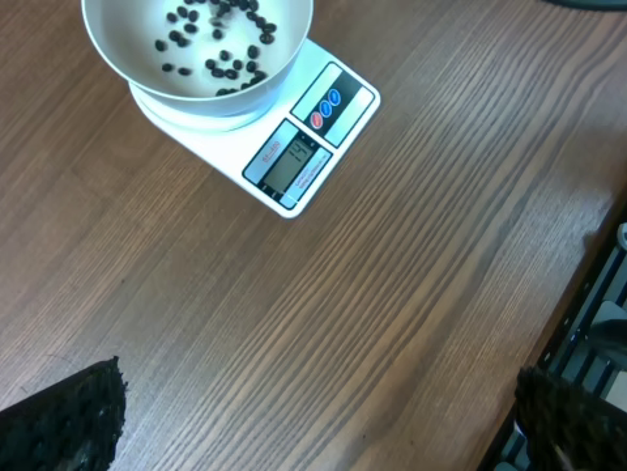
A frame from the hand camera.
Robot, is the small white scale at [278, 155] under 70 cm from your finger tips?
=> Yes.
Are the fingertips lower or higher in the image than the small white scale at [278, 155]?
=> Lower.
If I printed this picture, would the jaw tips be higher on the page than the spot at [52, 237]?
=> No.
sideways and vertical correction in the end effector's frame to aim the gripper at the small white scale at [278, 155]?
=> Left: 4.6 cm and down: 2.9 cm.
